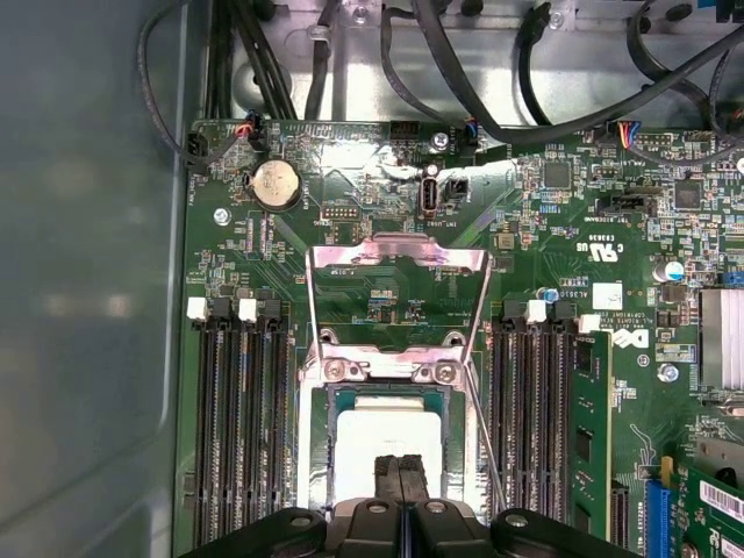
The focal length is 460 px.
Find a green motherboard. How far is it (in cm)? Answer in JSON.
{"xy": [558, 233], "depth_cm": 20.2}
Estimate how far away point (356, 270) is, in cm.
20.0
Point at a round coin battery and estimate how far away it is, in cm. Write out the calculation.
Location: (278, 184)
Edges: (260, 164), (291, 206)
Size in pixels = √((291 - 260)² + (206 - 164)²) = 52 px
True size ≈ 2.3 cm
Distance from the camera = focal length × true size / size in pixels = 460 × 2.3 / 52 = 20.3 cm
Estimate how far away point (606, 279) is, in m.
0.20
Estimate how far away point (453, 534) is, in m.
0.09
